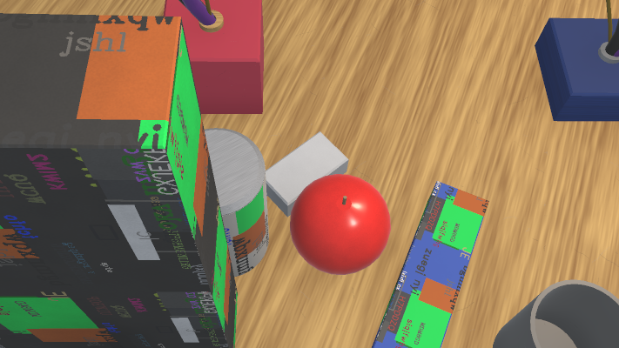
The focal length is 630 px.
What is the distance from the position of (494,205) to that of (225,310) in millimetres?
263

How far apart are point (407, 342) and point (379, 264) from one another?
0.269 feet

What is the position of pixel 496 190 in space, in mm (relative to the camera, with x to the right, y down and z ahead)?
(163, 15, 544)

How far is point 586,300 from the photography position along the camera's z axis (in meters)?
0.432

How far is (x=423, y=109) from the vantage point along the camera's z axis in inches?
22.96

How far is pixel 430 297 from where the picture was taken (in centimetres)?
45.5

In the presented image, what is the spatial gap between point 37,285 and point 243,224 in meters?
0.144

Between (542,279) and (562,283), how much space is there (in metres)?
0.094

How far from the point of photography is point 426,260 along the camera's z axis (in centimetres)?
46.9

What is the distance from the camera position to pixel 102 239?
0.257 metres

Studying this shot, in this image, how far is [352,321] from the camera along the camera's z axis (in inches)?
19.06

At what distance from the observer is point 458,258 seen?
1.545 feet

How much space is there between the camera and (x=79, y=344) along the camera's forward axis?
1.330 ft

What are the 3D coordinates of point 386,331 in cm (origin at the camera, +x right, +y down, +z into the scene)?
(5.5, 11.1, 44.3)
